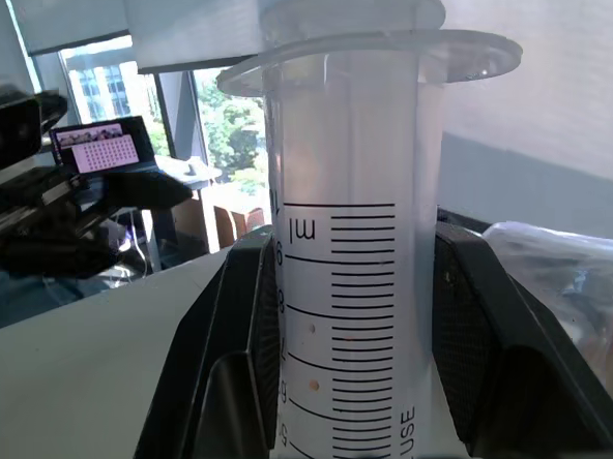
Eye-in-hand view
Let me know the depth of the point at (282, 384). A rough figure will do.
0.09 m.
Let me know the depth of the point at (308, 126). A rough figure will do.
0.08 m.
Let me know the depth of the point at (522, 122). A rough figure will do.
0.73 m.
